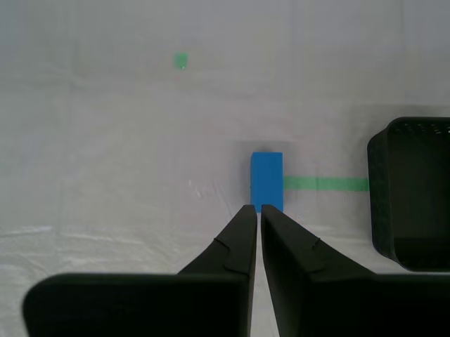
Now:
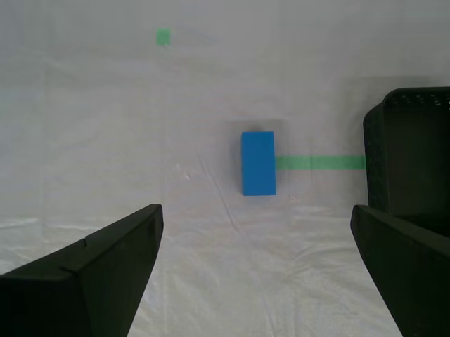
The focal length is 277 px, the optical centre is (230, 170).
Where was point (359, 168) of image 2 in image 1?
[363, 190]
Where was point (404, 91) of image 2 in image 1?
[406, 120]
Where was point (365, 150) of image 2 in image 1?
[368, 173]
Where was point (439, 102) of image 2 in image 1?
[439, 131]
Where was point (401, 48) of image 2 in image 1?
[404, 79]
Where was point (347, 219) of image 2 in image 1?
[350, 239]
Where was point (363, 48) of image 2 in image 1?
[367, 77]
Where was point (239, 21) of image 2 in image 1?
[252, 48]
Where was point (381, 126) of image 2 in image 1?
[384, 152]
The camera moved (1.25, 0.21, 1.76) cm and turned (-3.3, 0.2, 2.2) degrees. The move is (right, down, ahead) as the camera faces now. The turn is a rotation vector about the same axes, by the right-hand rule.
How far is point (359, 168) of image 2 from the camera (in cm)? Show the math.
Same point in image 1: (363, 190)
Lens distortion: small
Corrected for the turn = (363, 190) rotated by (3.3, -0.2, -2.2) degrees = (362, 169)
Disparity in x = 362 − 359 = 3 px, too small to triangulate
Depth by eye ≈ 37.7 cm
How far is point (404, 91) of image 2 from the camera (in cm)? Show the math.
Same point in image 1: (406, 120)
Lens distortion: small
Corrected for the turn = (406, 120) rotated by (3.3, -0.2, -2.2) degrees = (405, 97)
Disparity in y = 97 − 91 = 6 px, too small to triangulate
Depth by eye ≈ 32.9 cm
